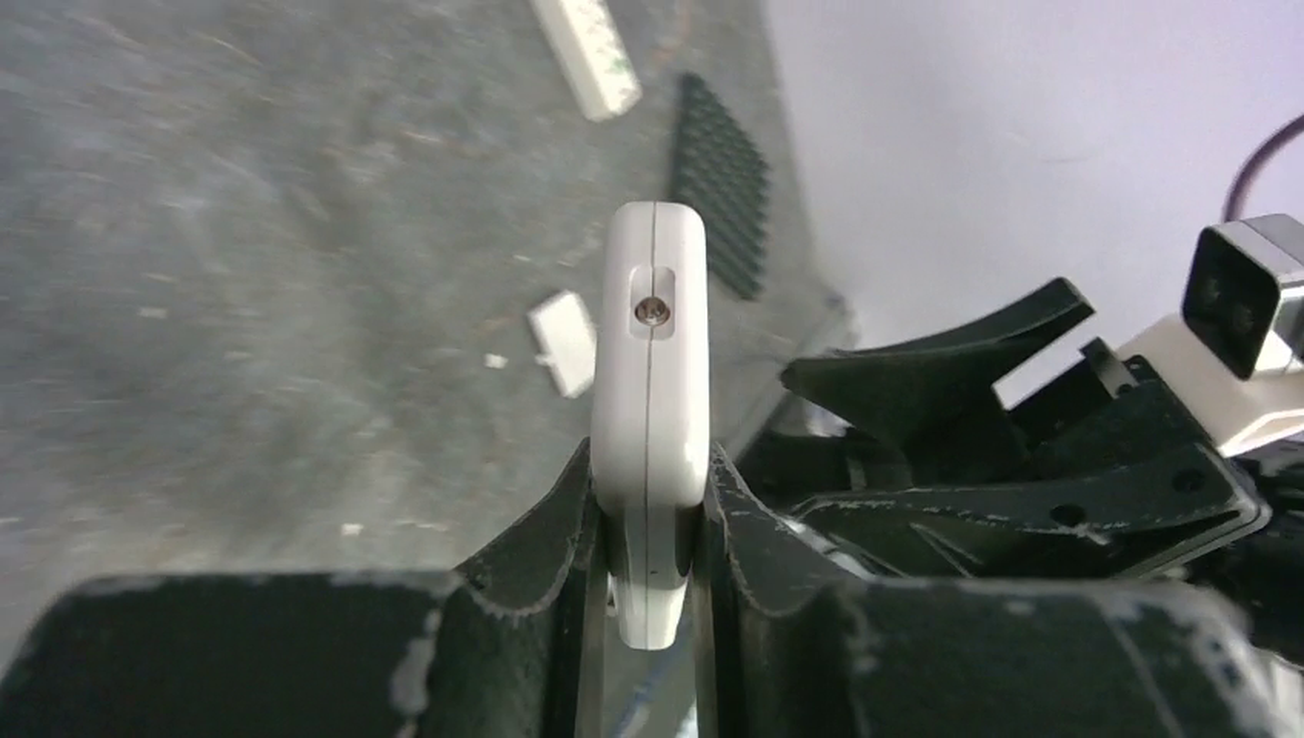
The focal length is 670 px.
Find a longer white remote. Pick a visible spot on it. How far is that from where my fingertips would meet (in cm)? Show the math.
Where the fingertips would meet: pixel (652, 456), depth ≈ 14.9 cm
Longer white remote: pixel (649, 449), depth ≈ 9.2 cm
Ahead = object depth - fingertip depth = 9.2 - 14.9 = -5.7 cm
Right of the fingertips ≈ 0.0 cm
Down from the fingertips ≈ -0.8 cm
Distance = √(ahead² + right² + down²) = √((-5.7)² + 0.0² + (-0.8)²) = 5.8 cm
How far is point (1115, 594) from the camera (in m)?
0.034
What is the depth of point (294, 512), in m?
0.226
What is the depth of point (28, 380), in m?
0.170
